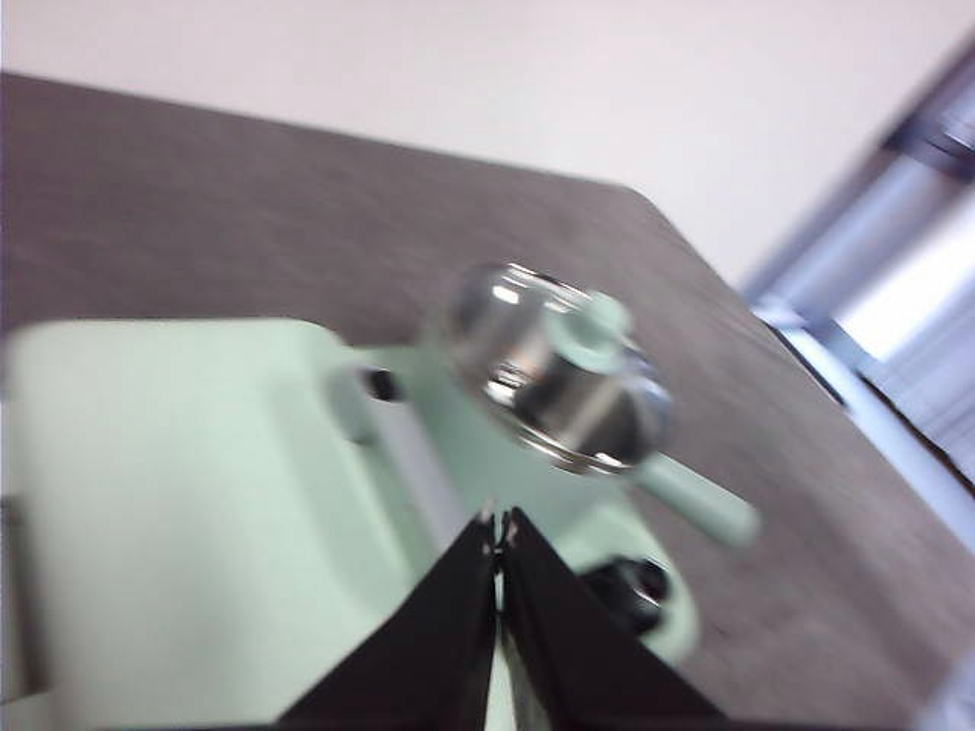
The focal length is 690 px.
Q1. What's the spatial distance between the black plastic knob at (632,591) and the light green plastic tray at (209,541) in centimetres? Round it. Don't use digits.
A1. Twenty-four centimetres.

